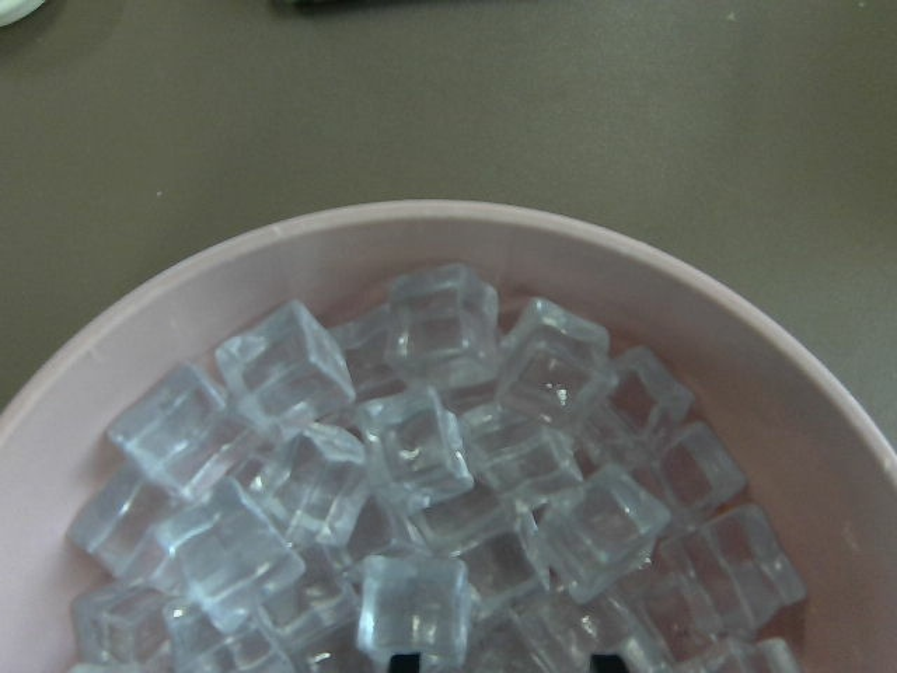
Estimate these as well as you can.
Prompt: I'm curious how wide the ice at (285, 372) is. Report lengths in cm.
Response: 2.7 centimeters

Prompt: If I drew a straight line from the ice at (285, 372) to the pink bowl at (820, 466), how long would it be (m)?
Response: 0.118 meters

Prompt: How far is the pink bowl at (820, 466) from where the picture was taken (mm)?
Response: 132 millimeters

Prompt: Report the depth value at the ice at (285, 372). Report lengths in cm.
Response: 15.3 centimeters

